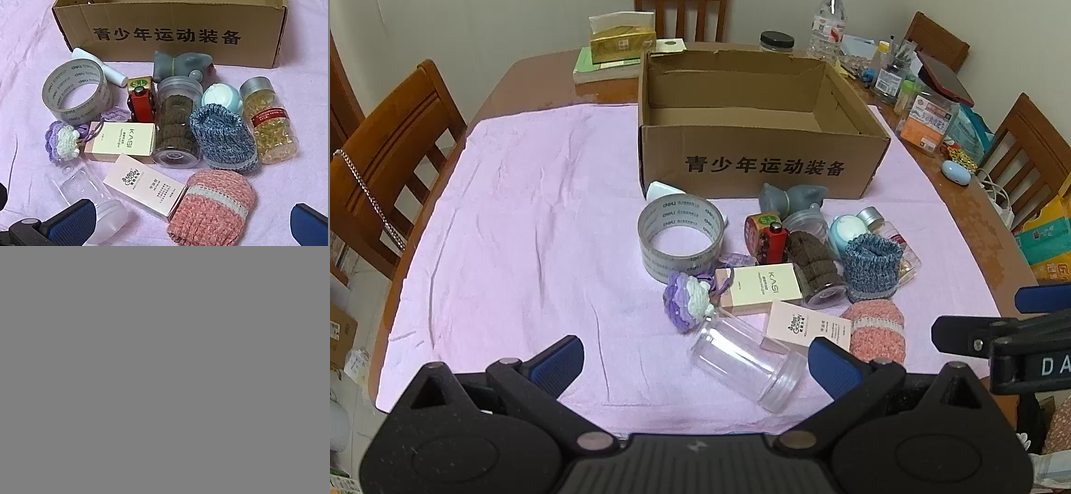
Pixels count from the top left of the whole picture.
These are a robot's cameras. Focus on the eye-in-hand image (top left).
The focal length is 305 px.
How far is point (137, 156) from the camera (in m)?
0.326
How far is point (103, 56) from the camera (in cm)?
41.5
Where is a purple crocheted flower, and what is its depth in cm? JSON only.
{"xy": [63, 145], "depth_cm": 32.4}
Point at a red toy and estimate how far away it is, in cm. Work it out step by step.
Pixel: (142, 102)
Edges: (139, 77), (141, 123)
Apparent size = sqrt((141 - 139)^2 + (123 - 77)^2) = 46 px
Real size: about 5.3 cm
Distance from the camera = focal length * real size / apparent size = 305 * 5.3 / 46 = 35.1 cm
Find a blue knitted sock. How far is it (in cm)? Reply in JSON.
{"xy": [225, 140], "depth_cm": 27.8}
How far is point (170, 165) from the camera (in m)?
0.331
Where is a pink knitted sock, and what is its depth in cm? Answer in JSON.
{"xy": [213, 213], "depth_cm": 27.7}
